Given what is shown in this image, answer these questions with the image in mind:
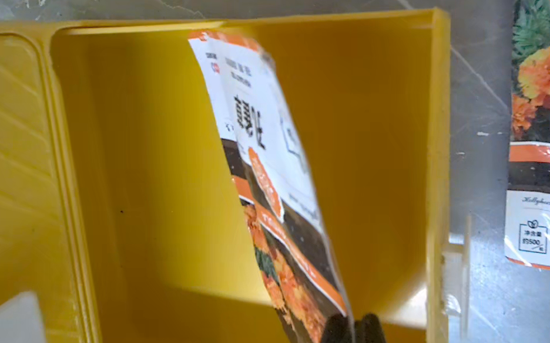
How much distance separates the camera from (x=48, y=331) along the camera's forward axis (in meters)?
0.161

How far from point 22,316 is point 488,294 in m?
0.242

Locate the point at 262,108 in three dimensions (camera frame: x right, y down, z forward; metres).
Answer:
(-0.002, -0.015, 0.099)

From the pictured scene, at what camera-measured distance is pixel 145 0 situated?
308 millimetres

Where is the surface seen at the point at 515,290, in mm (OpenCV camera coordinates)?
(153, 70, 242)

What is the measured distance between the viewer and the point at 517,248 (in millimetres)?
222

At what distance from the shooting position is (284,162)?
0.322 ft

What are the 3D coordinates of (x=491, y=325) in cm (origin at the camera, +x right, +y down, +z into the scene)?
(14.4, 9.4, 25.7)

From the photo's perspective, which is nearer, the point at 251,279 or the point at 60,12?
the point at 251,279

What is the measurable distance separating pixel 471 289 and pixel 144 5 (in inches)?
11.94

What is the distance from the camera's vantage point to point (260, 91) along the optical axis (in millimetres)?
98

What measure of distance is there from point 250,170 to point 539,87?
0.550 feet

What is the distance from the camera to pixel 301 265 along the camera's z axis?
10.8 cm

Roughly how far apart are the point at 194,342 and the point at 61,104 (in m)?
0.167

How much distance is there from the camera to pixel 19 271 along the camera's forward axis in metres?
0.150

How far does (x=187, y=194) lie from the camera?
23.6cm

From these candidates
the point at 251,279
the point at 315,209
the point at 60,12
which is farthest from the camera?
the point at 60,12

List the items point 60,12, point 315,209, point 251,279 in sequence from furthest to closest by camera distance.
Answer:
point 60,12
point 251,279
point 315,209

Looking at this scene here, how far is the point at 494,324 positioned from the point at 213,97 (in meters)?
0.236

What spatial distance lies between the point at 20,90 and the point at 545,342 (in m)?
0.299

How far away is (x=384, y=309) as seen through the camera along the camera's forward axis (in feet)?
0.646

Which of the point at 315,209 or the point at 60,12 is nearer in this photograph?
the point at 315,209
